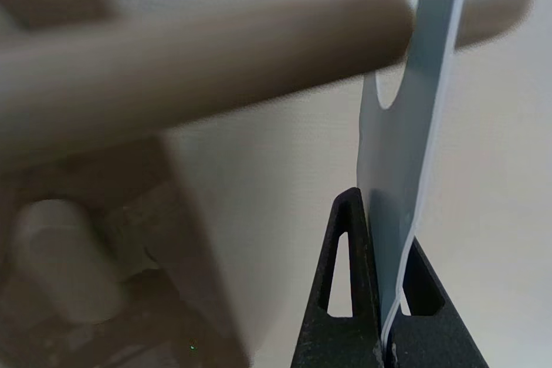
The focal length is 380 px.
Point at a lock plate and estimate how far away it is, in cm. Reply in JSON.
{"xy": [147, 246], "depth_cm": 13.1}
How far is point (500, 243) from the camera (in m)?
0.32
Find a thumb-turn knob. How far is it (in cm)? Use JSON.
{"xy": [62, 258], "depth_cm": 11.6}
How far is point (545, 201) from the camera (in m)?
0.33
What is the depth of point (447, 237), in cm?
27.1
